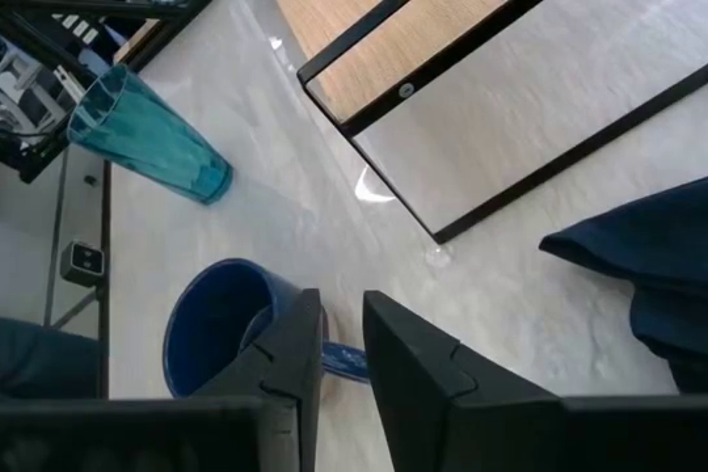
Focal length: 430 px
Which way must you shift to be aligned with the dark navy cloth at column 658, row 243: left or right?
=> Right.
